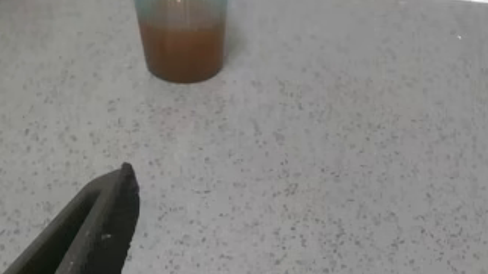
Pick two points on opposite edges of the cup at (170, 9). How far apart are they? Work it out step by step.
Actual span ~ 7.3 cm
Edges: (135, 9), (226, 9)
Apparent span = 226 - 135 = 91 px
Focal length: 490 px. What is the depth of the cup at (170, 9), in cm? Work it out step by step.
Distance = focal length * actual span / apparent span = 490 * 7.3 / 91 = 39.3 cm
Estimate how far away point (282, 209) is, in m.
0.346
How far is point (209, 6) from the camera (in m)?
0.394
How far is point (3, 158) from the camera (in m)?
0.359
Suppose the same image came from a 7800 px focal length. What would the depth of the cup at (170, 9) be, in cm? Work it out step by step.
Distance = focal length * actual span / apparent span = 7800 * 7.3 / 91 = 625.7 cm
